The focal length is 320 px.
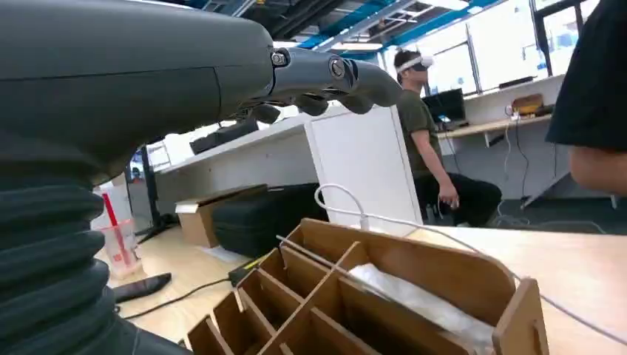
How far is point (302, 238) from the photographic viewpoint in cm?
28.2

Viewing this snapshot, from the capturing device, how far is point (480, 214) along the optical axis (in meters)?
1.882

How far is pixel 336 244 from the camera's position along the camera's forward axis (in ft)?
0.800

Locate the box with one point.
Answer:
[384, 295]
